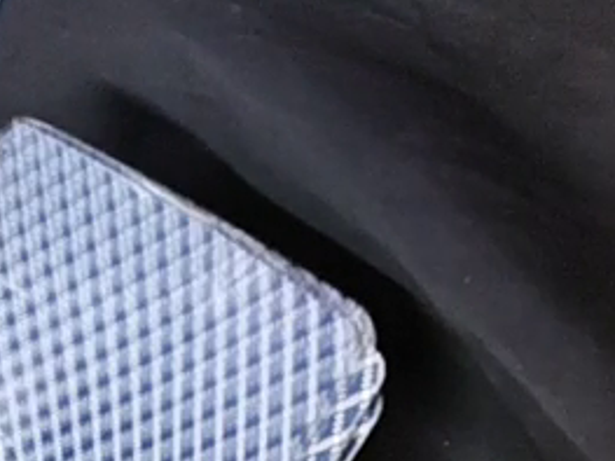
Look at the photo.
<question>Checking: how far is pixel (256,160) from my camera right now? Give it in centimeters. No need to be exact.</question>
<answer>11 cm.</answer>
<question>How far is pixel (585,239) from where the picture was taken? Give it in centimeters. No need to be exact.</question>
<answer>9 cm.</answer>
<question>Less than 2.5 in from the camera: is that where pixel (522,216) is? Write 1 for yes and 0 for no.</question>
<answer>0</answer>
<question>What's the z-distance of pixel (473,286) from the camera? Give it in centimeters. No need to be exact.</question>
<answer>9 cm.</answer>
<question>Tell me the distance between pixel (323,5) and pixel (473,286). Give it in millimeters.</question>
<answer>51 mm.</answer>
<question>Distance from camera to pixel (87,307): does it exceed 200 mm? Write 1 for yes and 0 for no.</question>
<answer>0</answer>
